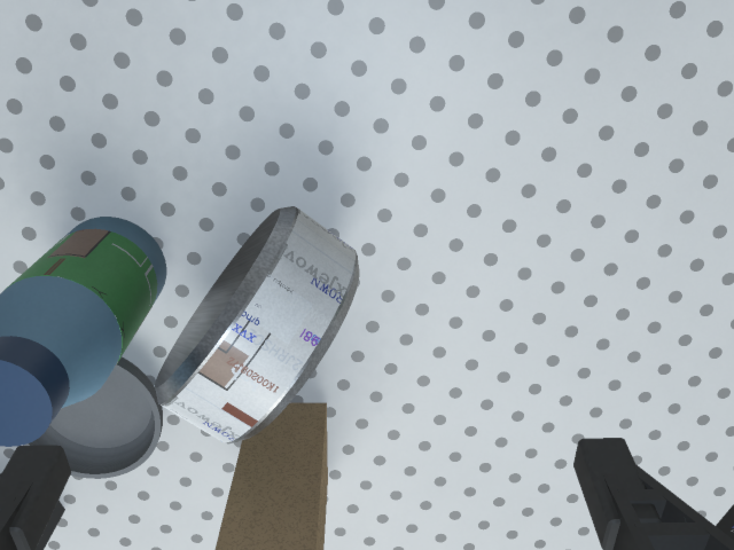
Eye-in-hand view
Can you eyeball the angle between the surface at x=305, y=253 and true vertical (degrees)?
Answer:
Approx. 23°
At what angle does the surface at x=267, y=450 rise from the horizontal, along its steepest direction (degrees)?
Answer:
Approx. 90°
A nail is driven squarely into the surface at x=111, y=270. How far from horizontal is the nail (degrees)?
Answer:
Approx. 0°
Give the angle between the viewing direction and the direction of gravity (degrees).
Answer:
Approx. 24°
